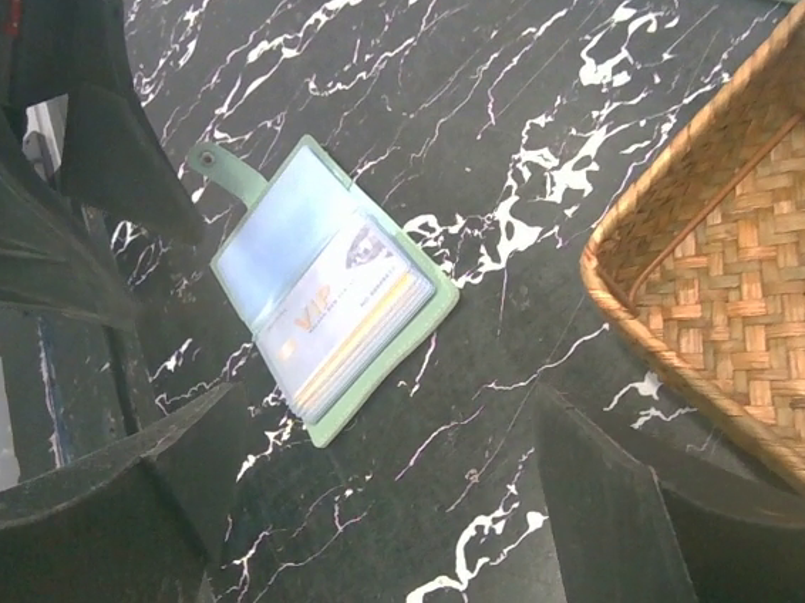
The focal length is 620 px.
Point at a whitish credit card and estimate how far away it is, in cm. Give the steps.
Position in the image: (343, 313)
Edge pixels: (276, 378), (398, 249)
Size in the image = sqrt((398 - 276)**2 + (378 - 249)**2) = 178 px
True size ~ 9.1 cm
Depth = focal length * true size / size in the image = 620 * 9.1 / 178 = 31.7 cm
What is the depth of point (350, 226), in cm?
32.1
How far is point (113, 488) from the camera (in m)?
0.08
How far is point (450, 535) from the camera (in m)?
0.26
